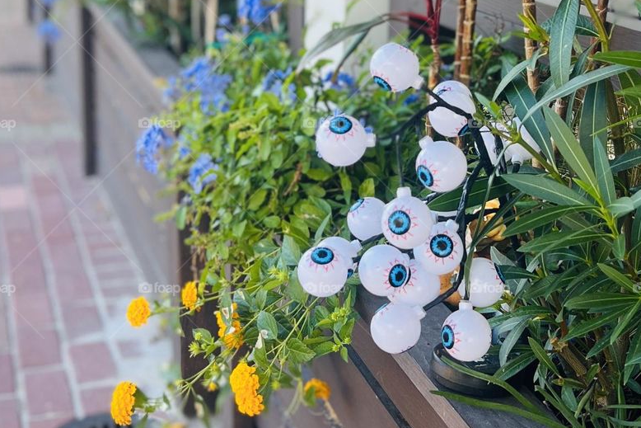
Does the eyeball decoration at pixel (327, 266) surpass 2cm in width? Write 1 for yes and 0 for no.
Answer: 1
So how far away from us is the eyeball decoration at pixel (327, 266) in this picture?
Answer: The camera is 137.5cm from the eyeball decoration at pixel (327, 266).
